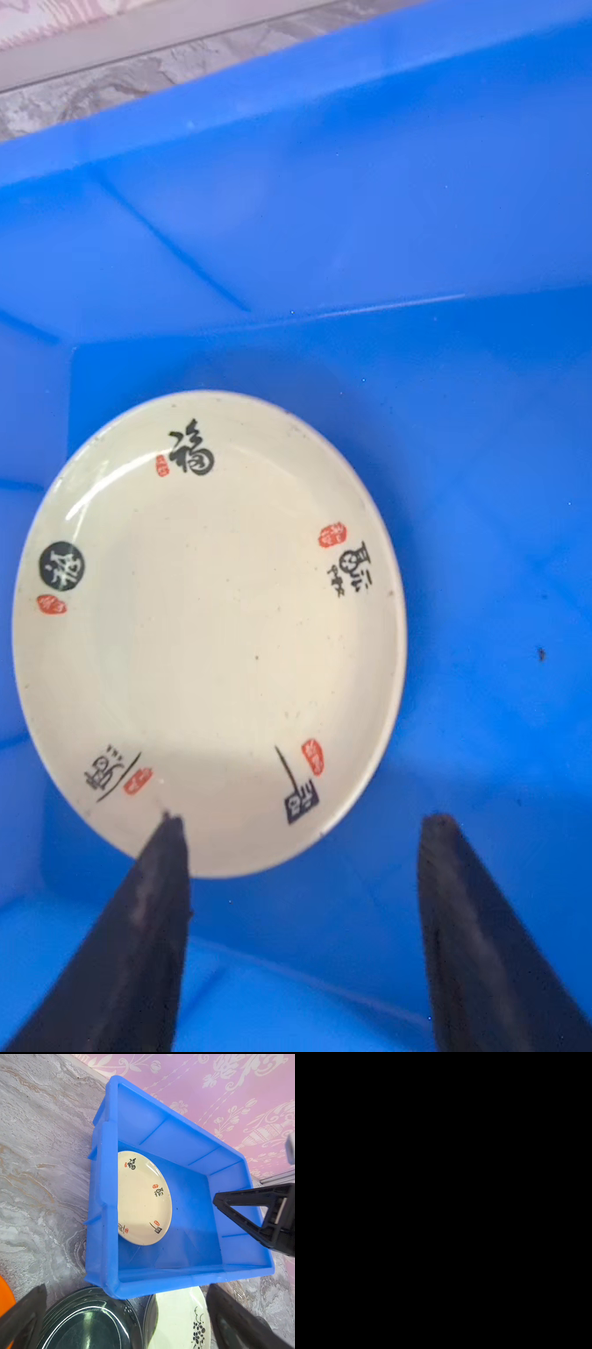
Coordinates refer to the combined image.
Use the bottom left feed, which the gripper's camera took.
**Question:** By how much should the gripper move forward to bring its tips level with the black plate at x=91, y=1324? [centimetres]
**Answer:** 5.3 cm

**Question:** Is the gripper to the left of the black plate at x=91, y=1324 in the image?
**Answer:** no

